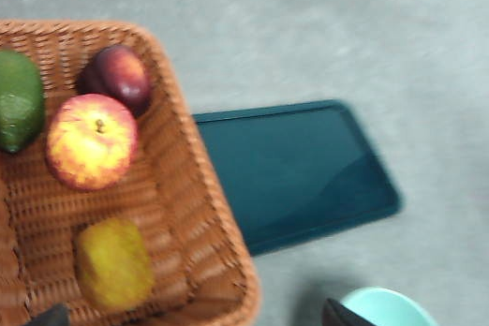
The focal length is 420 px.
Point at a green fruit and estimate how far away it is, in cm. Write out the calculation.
Location: (7, 98)
Edges: (4, 49), (10, 152)
Size in the image = sqrt((10 - 4)^2 + (152 - 49)^2) = 103 px
Physical size ≈ 8.1 cm
Distance = focal length * physical size / size in the image = 420 * 8.1 / 103 = 33.0 cm
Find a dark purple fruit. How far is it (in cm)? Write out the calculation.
Location: (118, 75)
Edges: (88, 63), (152, 88)
Size in the image = sqrt((152 - 88)^2 + (88 - 63)^2) = 69 px
Physical size ≈ 5.7 cm
Distance = focal length * physical size / size in the image = 420 * 5.7 / 69 = 34.7 cm
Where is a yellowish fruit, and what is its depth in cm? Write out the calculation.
Location: (112, 263)
Edges: (98, 222), (128, 310)
Size in the image = sqrt((128 - 98)^2 + (310 - 222)^2) = 93 px
Physical size ≈ 6.7 cm
Distance = focal length * physical size / size in the image = 420 * 6.7 / 93 = 30.3 cm
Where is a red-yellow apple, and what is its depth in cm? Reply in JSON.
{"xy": [92, 140], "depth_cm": 31.4}
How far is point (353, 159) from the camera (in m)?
0.512
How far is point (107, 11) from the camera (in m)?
0.479
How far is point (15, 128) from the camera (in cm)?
32.7
